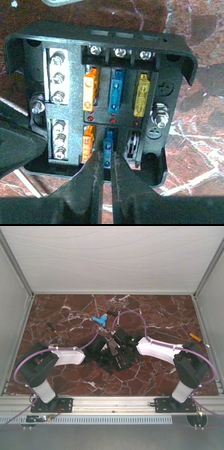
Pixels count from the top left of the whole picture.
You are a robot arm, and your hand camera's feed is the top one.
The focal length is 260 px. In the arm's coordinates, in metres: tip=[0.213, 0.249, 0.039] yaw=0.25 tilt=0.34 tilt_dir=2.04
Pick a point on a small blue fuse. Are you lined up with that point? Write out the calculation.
Small blue fuse: at (108, 145)
Spot straight below the gripper: (105, 128)
Error right in the picture ≈ 0.005 m
Error up in the picture ≈ 0.008 m, after correcting for the viewing angle (in raw pixels, the point is below the landing spot)
Picture right, in the arm's axes = (cos(yaw), sin(yaw)) = (cos(0.25), sin(0.25)) = (0.969, 0.247)
Picture up, in the arm's axes = (-sin(yaw), cos(yaw)) = (-0.247, 0.969)
Move = error right × picture right + error up × picture up = 0.005 × (0.969, 0.247) + 0.008 × (-0.247, 0.969) = (0.003, 0.009) m
Goal = tip + move = (0.213, 0.249) + (0.003, 0.009) = (0.216, 0.258) m
Length of the move = √(0.003² + 0.009²) = 0.009 m
Lined up (within 0.02 m)? 0.009 < 0.02, so yes
